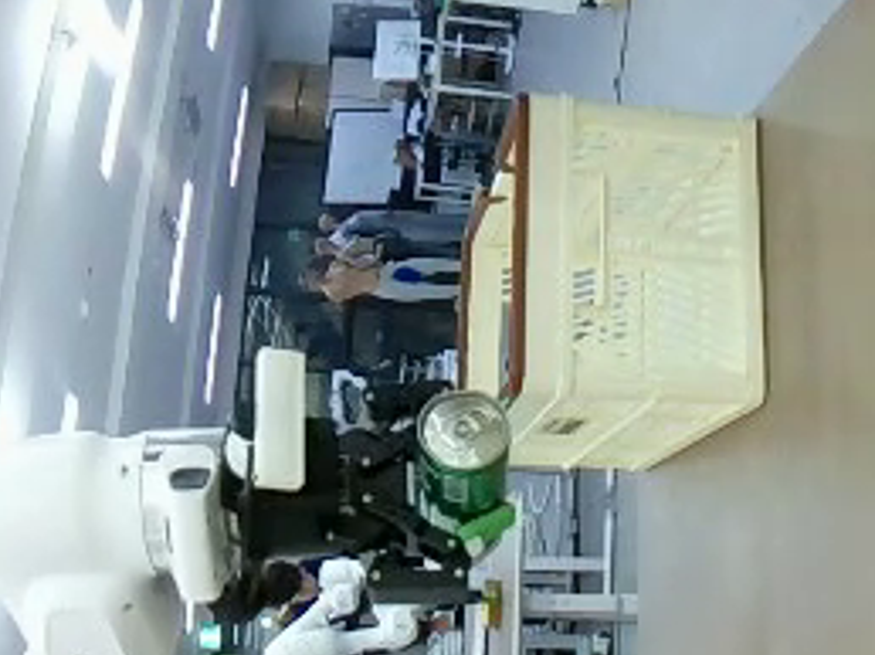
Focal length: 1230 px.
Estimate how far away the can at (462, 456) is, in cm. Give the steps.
Physical span ≈ 4.9 cm
Opposite edges: (422, 456), (507, 456)
Apparent span = 507 - 422 = 85 px
Distance from the camera = focal length · physical span / apparent span = 1230 · 4.9 / 85 = 70.9 cm
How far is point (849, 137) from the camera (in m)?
0.841
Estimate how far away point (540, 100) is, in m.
0.968
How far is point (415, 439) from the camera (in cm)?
71.4
